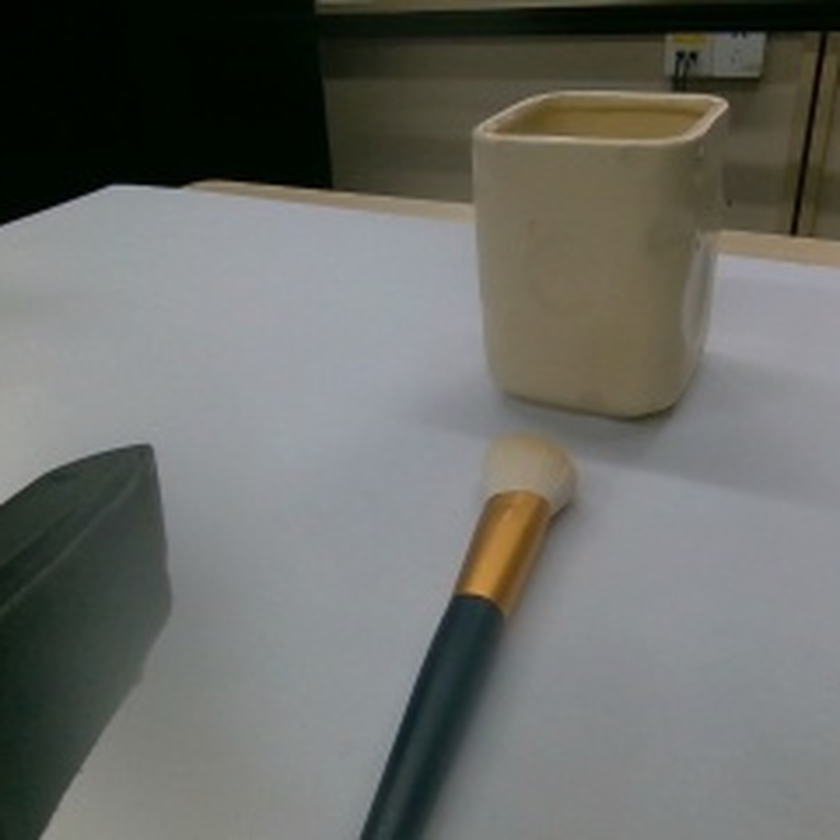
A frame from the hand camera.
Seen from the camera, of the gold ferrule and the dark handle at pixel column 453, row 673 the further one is the gold ferrule.
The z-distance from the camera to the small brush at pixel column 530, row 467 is 25 cm.
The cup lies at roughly 25 cm from the camera.
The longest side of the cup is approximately 13 cm.
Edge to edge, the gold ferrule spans 2 cm.
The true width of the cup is 9 cm.
